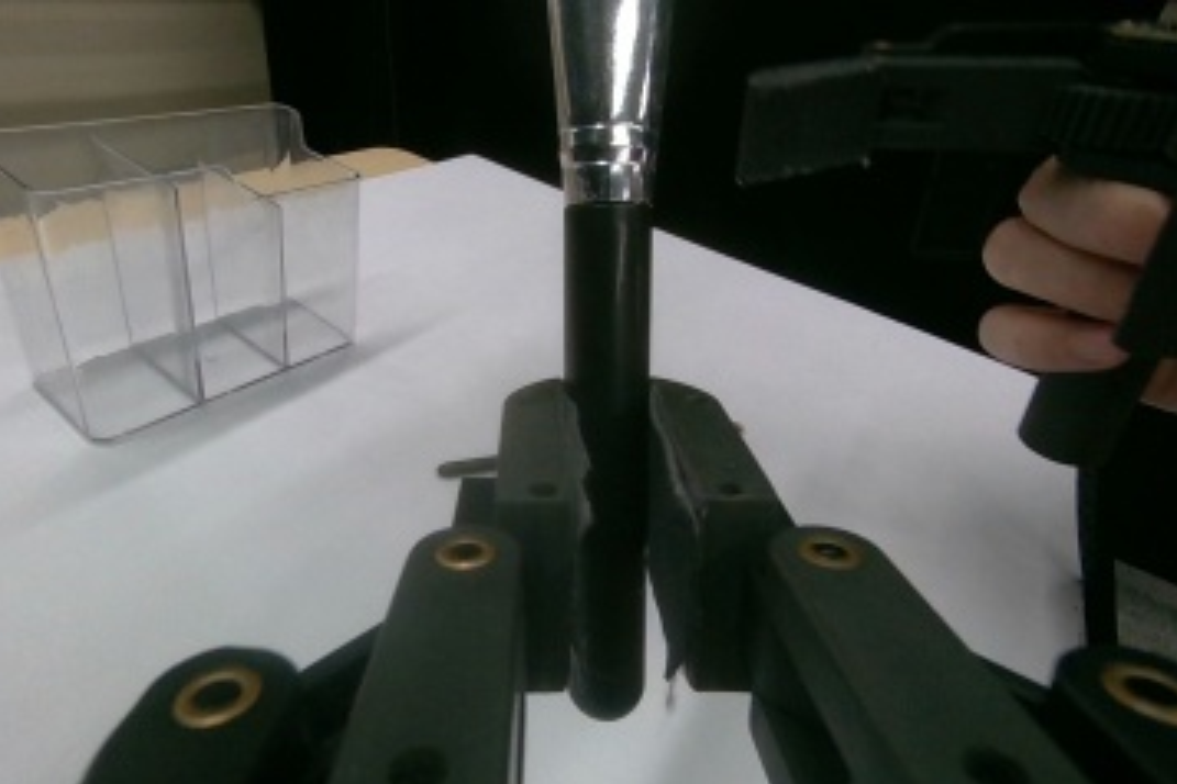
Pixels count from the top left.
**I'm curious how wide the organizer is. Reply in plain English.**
Close to 0.134 m.

